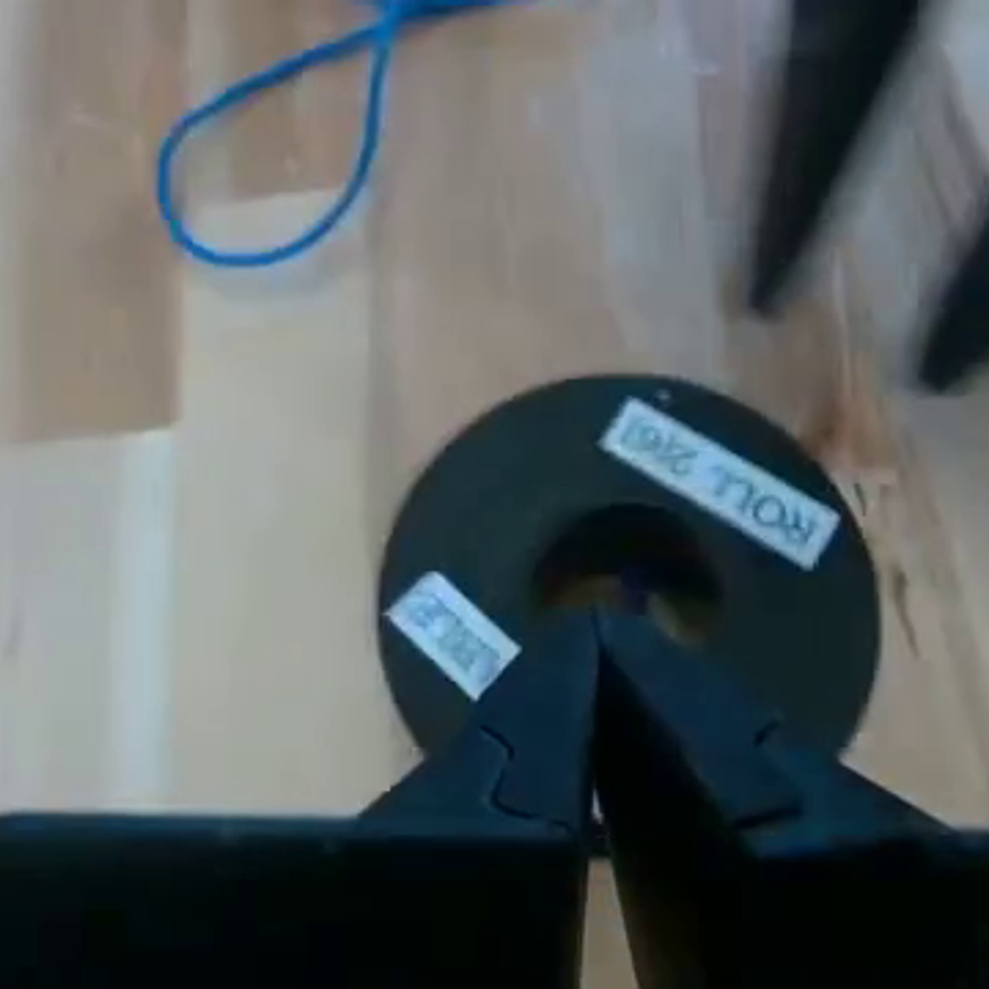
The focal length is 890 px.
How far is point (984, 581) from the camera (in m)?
0.150
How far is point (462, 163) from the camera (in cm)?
18.8
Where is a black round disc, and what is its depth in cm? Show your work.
Position in the image: (528, 506)
Edges: (386, 562), (872, 565)
Apparent size = √((872 - 386)² + (565 - 562)²) = 486 px
True size ≈ 6.2 cm
Distance = focal length · true size / apparent size = 890 · 6.2 / 486 = 11.4 cm
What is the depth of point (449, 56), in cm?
20.0
